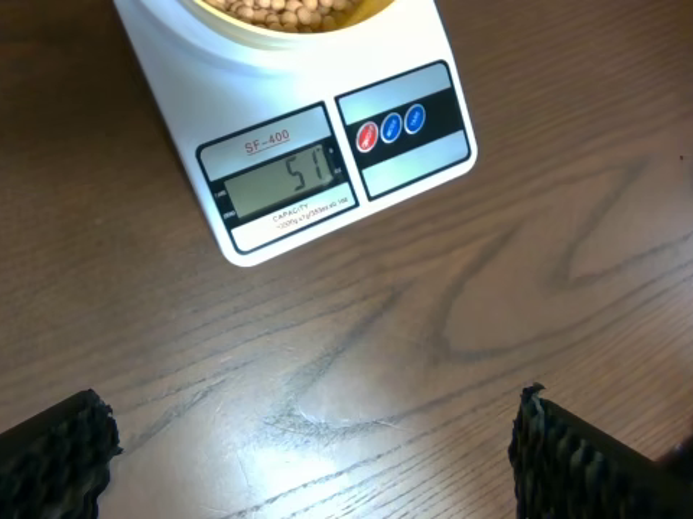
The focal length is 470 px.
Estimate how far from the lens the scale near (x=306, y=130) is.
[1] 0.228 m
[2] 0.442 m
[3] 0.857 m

1

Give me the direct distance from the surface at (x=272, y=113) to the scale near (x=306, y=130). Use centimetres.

1.9 cm

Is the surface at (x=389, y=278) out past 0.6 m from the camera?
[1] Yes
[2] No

2

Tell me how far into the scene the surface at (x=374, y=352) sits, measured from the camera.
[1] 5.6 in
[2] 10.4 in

2

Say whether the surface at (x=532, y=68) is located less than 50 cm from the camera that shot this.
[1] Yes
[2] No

1

